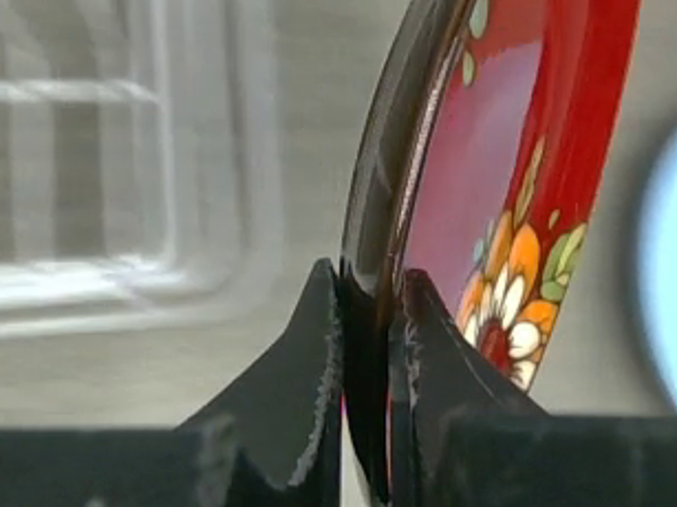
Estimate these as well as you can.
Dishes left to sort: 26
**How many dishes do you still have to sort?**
I still have 26 dishes to sort.

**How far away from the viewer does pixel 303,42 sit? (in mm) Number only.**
360

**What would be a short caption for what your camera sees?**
Gripper beside a flower-patterned dish

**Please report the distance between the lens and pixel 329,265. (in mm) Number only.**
139

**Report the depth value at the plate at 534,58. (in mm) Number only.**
173

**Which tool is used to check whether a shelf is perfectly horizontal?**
A spirit level

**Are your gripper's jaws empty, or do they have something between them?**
They have a dark, shiny curved edge between them.

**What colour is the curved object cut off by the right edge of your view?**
It is light blue.

